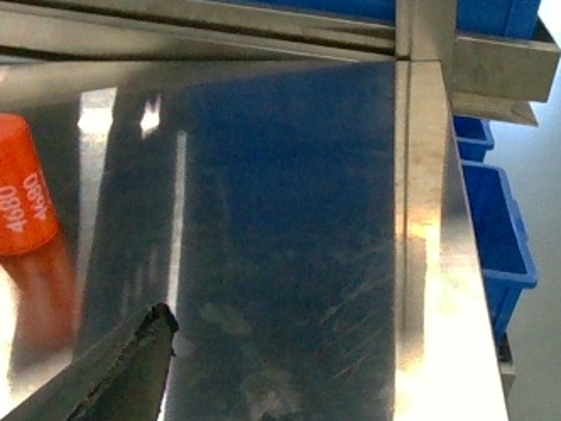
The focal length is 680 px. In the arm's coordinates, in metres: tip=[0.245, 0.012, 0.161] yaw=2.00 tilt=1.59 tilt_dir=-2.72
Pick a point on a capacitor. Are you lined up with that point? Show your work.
Capacitor: pixel (2, 185)
Spot straight below the gripper: below the image
Gap right in the image ≈ -0.246 m
Gap up in the image ≈ 0.283 m
Image right, in the arm's axes = (cos(yaw), sin(yaw)) = (cos(2.00), sin(2.00)) = (-0.416, 0.909)
Image up, in the arm's axes = (-sin(yaw), cos(yaw)) = (-0.909, -0.416)
Move = gap right × image right + gap up × image up = -0.246 × (-0.416, 0.909) + 0.283 × (-0.909, -0.416) = (-0.155, -0.341) m
New position = tip + move = (0.245, 0.012) + (-0.155, -0.341) = (0.090, -0.329) m
Distance to move = √((-0.155)² + (-0.341)²) = 0.375 m
Lined up (within 0.02 m)? 0.375 ≥ 0.02, so no
